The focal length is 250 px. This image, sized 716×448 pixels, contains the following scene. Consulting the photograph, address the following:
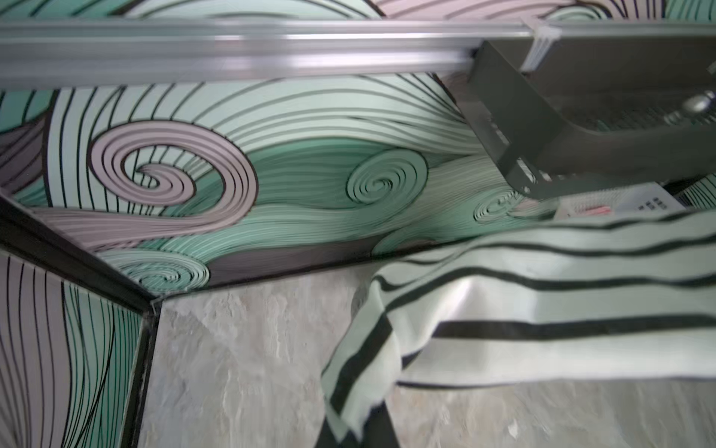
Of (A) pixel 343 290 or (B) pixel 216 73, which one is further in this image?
(A) pixel 343 290

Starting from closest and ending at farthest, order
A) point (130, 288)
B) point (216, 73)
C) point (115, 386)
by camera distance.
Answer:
1. point (216, 73)
2. point (115, 386)
3. point (130, 288)

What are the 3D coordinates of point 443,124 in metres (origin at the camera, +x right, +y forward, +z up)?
(0.114, 0.341, 0.125)

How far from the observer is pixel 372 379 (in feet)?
0.26

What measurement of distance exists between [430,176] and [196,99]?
12.81 inches

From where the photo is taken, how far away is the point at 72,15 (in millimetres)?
177

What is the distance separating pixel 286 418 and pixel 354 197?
1.111 feet

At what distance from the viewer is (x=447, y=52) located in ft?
0.84

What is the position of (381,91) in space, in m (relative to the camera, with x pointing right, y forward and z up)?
(0.026, 0.283, 0.138)

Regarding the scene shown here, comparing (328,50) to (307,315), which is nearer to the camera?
(328,50)

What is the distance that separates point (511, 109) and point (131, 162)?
1.274 ft

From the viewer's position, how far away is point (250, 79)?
23.8 cm

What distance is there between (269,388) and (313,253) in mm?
224

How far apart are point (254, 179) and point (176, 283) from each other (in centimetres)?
28.9

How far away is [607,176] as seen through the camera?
0.22 metres

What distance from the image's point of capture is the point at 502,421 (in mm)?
403

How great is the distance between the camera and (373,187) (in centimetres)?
40.2

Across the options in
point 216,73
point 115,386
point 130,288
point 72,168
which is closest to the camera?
point 216,73

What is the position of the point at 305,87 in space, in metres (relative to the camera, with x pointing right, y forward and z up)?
(-0.054, 0.261, 0.131)

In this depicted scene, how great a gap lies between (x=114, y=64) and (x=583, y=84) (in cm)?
46.5

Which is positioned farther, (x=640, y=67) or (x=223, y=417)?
(x=223, y=417)

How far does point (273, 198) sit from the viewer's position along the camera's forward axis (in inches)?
14.51

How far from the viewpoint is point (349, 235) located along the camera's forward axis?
1.585 feet
